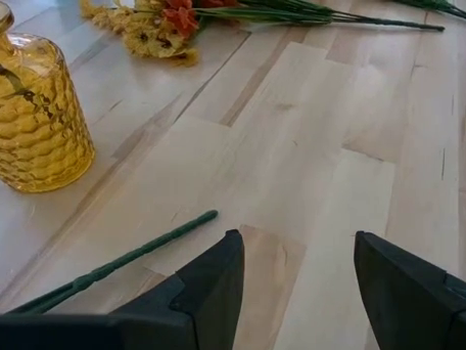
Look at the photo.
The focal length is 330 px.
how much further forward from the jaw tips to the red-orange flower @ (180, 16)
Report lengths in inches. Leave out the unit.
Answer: 10.3
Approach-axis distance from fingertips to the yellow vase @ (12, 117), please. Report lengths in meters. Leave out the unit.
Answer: 0.075
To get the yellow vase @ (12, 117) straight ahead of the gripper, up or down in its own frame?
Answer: up
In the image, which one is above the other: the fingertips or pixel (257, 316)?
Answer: the fingertips
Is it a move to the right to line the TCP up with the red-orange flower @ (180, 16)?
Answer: nope
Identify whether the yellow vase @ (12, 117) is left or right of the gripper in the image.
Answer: left
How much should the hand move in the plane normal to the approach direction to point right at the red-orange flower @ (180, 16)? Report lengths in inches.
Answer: left by 3.9, up by 4.0
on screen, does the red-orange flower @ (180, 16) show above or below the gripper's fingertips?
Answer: above
